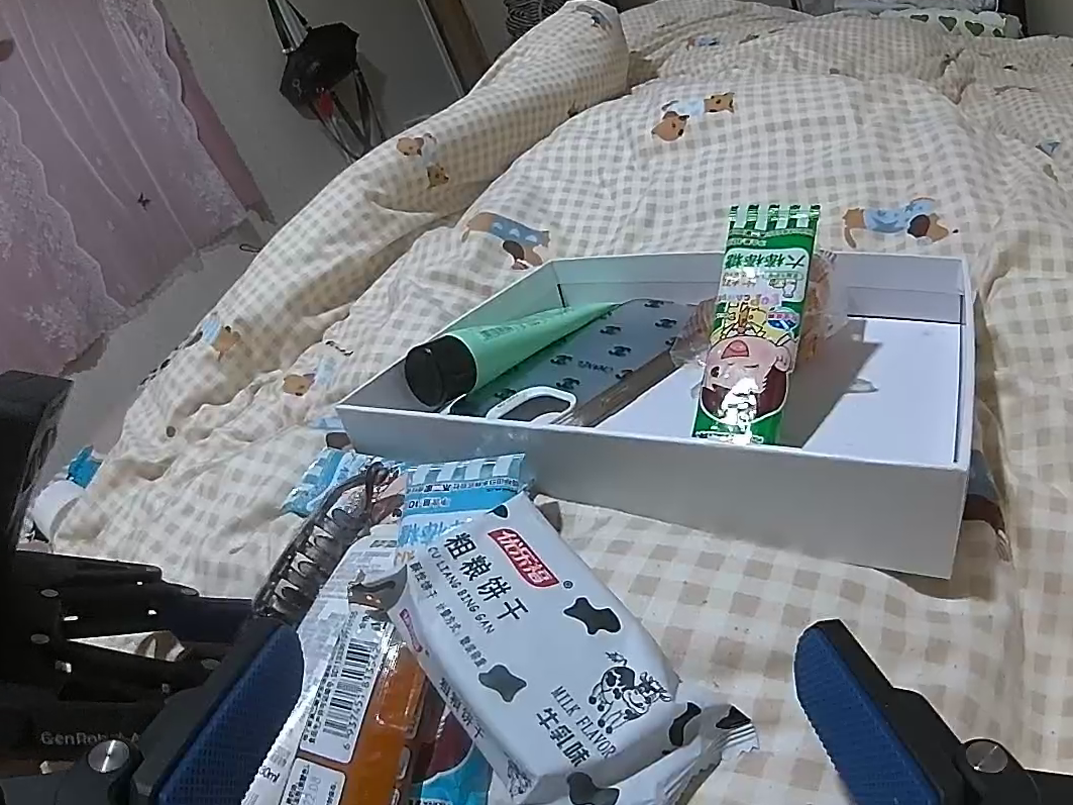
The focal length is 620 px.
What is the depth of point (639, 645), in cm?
14.2
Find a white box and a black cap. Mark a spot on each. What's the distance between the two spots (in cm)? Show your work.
White box: pixel (881, 410), depth ~ 23.1 cm
Black cap: pixel (438, 370), depth ~ 30.1 cm
Gap in the image plane ~ 19.3 cm
Depth gap = 30.1 - 23.1 = 7.0 cm
Straight-line distance = sqrt(gap in the image plane**2 + depth gap**2) = sqrt(19.3**2 + 7.0**2) = 20.5 cm
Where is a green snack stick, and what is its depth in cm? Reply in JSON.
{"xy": [757, 323], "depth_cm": 23.2}
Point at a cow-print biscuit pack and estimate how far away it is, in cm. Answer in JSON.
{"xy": [595, 738], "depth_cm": 12.5}
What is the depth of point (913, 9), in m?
0.85
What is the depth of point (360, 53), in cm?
191.3
